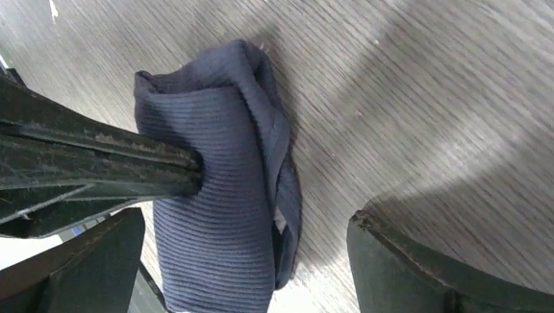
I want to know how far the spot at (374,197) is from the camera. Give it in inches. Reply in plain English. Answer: The spot at (374,197) has a depth from the camera of 5.7 in.
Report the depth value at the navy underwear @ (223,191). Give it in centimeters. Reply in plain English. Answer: Measured from the camera, the navy underwear @ (223,191) is 15.0 cm away.
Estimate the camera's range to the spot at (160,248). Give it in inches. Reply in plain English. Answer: Seen from the camera, the spot at (160,248) lies at a depth of 6.5 in.
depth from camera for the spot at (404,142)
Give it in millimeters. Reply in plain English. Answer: The camera sees the spot at (404,142) at a depth of 132 mm.
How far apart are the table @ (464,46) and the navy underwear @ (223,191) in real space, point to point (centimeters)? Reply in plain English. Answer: Taking depth into account, the table @ (464,46) and the navy underwear @ (223,191) are 8.8 cm apart.
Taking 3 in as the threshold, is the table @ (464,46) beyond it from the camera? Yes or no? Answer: Yes.
